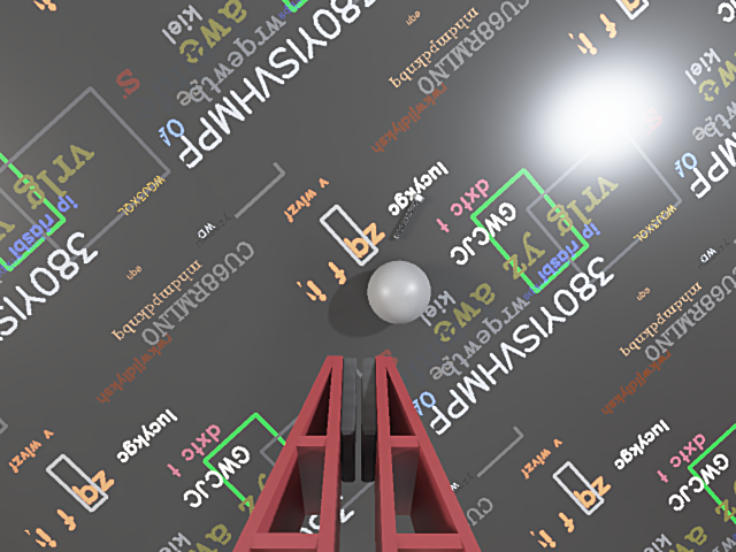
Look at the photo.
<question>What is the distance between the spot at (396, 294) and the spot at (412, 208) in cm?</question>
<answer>6.5 cm</answer>
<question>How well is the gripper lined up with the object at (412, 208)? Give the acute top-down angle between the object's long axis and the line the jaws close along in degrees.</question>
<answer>61°</answer>
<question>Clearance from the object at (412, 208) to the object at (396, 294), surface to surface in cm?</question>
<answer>1.7 cm</answer>
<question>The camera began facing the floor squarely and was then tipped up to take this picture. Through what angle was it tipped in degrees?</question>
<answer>6°</answer>
